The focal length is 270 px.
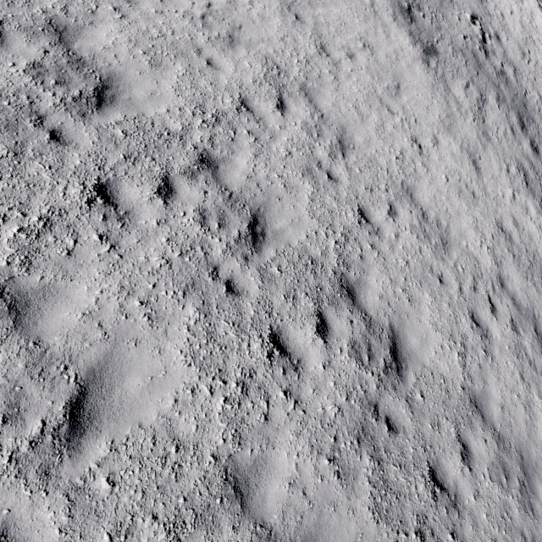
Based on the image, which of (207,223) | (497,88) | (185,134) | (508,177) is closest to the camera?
(207,223)

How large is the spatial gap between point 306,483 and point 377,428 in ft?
5.68

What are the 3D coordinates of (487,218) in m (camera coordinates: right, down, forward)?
(7.30, -1.76, 9.14)

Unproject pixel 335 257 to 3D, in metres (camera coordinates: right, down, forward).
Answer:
(1.50, -0.30, 6.28)

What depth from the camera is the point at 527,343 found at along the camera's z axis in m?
7.85

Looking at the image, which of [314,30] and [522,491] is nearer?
[522,491]

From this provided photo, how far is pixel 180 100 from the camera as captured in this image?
20.2 ft

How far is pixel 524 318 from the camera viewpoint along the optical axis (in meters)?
8.23

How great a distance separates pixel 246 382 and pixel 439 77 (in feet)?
44.2

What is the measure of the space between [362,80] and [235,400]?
10184mm

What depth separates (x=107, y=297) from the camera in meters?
4.25

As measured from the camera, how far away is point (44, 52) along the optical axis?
5.34 metres

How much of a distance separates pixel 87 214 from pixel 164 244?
131 cm

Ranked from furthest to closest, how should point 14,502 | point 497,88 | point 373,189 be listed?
point 497,88
point 373,189
point 14,502

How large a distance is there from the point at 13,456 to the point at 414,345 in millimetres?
7114

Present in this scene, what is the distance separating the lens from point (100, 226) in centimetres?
459

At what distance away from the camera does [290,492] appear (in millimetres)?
4227

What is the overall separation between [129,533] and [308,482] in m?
2.58

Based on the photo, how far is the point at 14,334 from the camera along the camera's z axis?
3.68m

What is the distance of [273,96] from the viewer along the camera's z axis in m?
7.24

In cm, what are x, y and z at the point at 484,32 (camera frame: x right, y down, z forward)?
(1105, -1232, 1401)

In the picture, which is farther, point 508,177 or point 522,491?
point 508,177

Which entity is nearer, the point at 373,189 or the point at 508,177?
the point at 373,189
